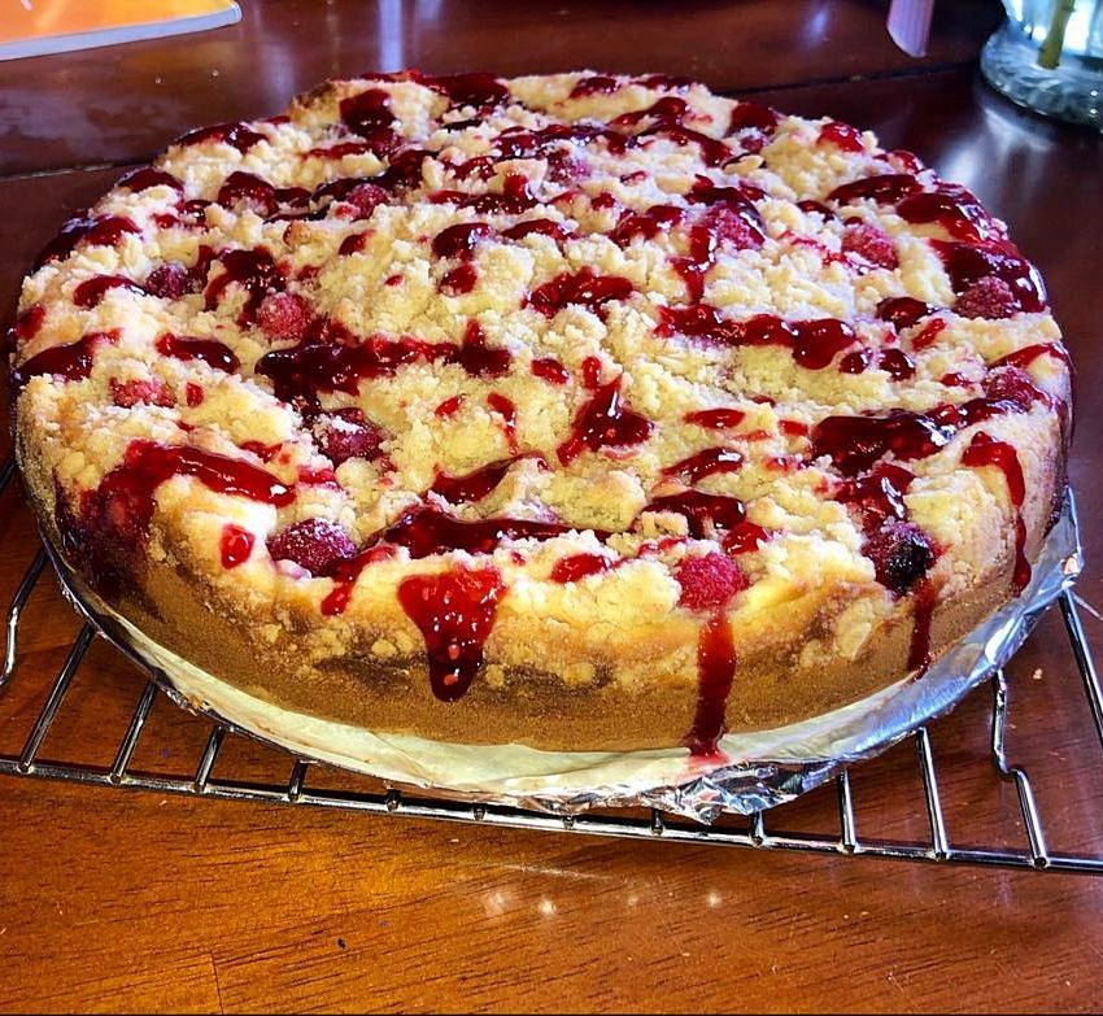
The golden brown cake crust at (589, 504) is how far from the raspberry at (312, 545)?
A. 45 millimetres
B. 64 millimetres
B

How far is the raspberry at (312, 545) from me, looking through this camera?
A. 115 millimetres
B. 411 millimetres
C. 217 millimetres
B

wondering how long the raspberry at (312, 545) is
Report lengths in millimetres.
19 millimetres.

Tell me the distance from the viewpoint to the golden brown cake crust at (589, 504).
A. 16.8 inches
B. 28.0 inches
A

